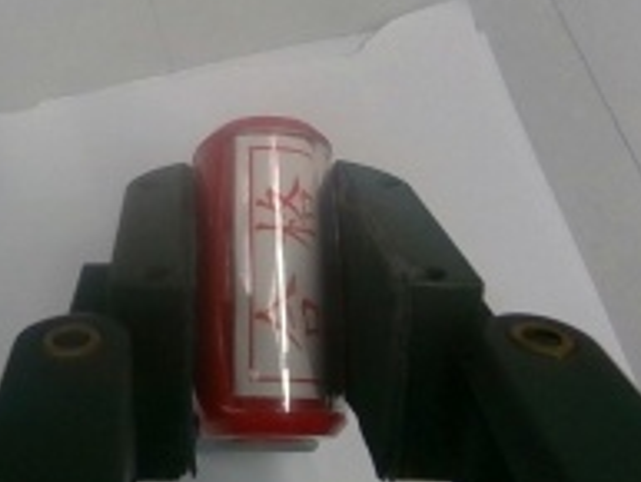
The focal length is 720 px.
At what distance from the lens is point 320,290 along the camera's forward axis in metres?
0.092

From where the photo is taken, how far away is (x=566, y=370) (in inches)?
2.80

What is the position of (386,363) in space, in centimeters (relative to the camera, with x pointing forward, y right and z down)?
(7.9, 0.6, 1.3)

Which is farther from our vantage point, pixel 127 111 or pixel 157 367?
pixel 127 111

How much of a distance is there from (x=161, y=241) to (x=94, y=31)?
0.288 feet

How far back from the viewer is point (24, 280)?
0.430ft

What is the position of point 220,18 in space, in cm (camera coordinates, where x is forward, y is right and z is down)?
(15.8, -2.2, -5.0)

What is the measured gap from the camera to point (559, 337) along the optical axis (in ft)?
0.252

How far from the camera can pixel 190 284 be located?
7.7 cm

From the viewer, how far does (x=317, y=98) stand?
0.153 m

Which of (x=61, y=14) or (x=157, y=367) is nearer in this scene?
(x=157, y=367)

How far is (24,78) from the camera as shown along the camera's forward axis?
0.474ft

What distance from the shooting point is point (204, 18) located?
0.157 m

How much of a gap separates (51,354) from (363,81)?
106 millimetres

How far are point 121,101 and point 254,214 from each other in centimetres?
6.8

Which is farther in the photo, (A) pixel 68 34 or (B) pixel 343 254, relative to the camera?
(A) pixel 68 34

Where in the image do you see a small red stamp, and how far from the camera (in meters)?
(264, 270), 0.090 meters

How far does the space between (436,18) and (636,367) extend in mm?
83
